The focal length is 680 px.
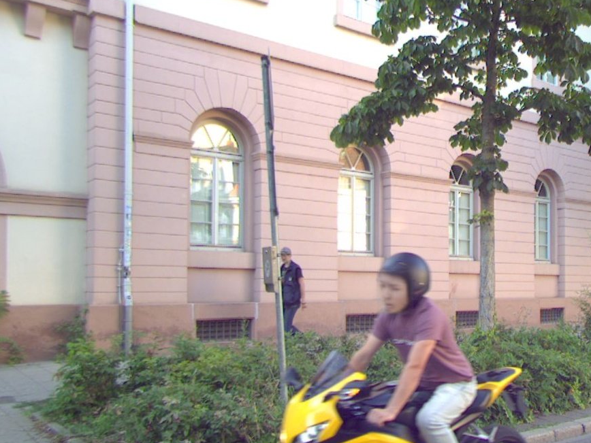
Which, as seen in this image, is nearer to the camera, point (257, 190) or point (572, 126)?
point (572, 126)

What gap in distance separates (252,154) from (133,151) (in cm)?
225

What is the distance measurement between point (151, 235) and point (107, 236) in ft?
2.22

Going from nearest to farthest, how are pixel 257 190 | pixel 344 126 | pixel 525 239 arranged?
1. pixel 344 126
2. pixel 257 190
3. pixel 525 239

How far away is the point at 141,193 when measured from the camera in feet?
38.3

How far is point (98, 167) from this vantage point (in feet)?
37.3

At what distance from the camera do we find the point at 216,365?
6891 mm

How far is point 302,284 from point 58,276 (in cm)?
377

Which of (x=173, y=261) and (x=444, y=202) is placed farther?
(x=444, y=202)

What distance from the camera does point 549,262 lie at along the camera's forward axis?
56.4ft

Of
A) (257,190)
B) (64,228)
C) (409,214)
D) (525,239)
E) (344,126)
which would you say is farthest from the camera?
(525,239)

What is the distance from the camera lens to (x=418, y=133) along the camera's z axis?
48.8 ft

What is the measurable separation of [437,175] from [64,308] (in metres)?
7.93

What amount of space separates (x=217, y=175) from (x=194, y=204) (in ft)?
2.23

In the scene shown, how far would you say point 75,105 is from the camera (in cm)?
1169

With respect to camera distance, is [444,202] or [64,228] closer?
[64,228]

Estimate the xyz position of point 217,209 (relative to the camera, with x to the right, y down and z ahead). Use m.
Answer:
(-1.35, -0.18, 12.77)

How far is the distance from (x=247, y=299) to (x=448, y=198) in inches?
209

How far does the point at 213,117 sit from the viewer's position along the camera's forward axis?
12913mm

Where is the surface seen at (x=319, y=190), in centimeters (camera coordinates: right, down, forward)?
(51, -56, 1340)

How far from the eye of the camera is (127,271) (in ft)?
37.1

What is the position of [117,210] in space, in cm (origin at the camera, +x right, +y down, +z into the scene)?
(-274, -14, 1147)

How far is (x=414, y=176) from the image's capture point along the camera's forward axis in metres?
14.6
